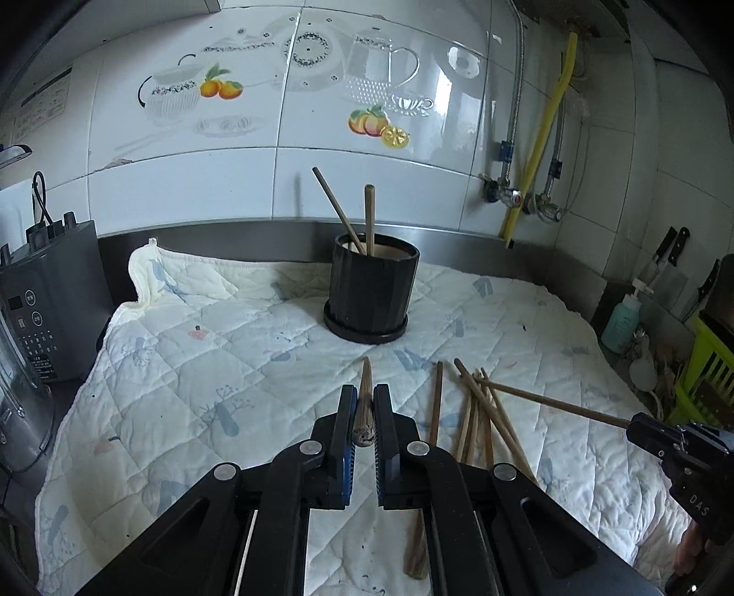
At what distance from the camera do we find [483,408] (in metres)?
0.27

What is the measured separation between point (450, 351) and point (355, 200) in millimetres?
268

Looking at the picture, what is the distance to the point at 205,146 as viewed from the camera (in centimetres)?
29.7

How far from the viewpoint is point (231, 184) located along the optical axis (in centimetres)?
34.3

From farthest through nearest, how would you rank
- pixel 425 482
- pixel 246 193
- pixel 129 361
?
pixel 246 193
pixel 129 361
pixel 425 482

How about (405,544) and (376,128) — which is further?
(376,128)

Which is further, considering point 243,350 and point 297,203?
point 297,203

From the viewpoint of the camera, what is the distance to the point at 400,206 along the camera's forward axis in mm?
444

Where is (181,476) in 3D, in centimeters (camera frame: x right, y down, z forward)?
(-14.3, 12.1, 15.7)

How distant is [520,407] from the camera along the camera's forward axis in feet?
0.91

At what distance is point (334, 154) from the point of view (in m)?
0.37

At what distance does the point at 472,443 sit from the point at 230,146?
0.47 meters

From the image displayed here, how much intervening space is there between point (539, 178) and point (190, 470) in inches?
28.10

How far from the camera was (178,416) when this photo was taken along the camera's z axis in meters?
0.20

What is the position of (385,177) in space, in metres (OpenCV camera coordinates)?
(0.028, -0.224, 0.410)

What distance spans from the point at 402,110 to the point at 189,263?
399 millimetres

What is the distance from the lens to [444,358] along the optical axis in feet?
1.12
